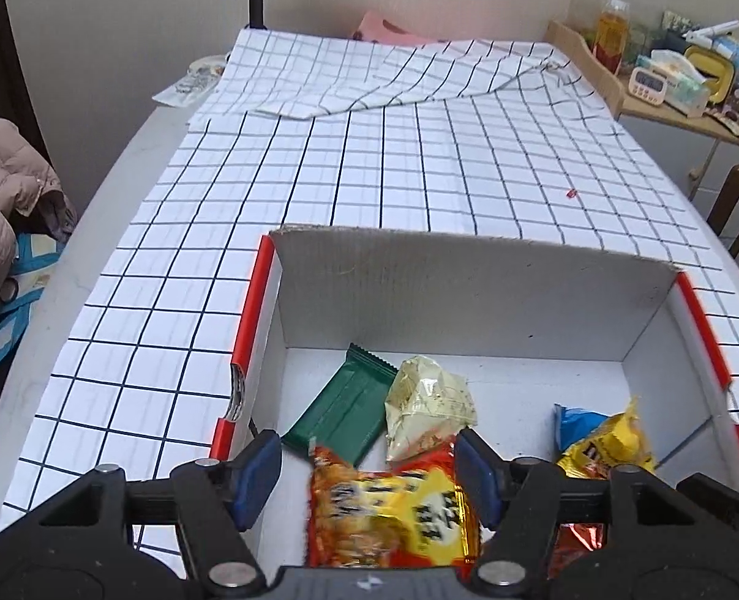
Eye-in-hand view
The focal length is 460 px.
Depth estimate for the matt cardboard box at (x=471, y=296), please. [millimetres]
Maybe 291mm.
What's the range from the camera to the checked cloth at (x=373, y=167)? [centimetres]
51.0cm or so.
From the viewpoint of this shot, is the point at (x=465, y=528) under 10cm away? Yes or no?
no
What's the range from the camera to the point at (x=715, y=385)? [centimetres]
Roughly 21.2cm.
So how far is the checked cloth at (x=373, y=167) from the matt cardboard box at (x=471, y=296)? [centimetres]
Roughly 27.2cm in a straight line.
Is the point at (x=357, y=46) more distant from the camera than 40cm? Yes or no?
yes
